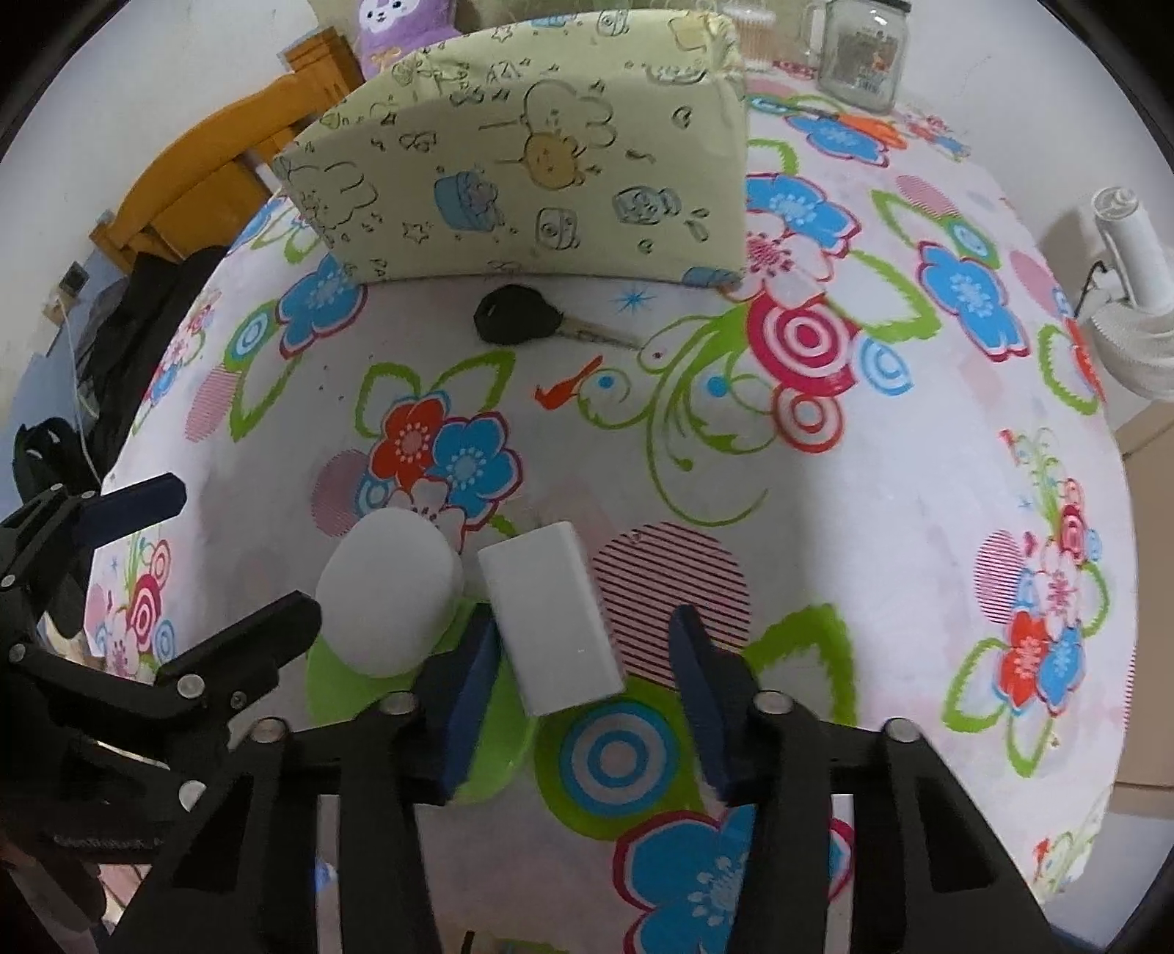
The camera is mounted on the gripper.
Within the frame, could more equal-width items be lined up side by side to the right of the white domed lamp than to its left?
yes
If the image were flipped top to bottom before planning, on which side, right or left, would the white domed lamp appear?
left
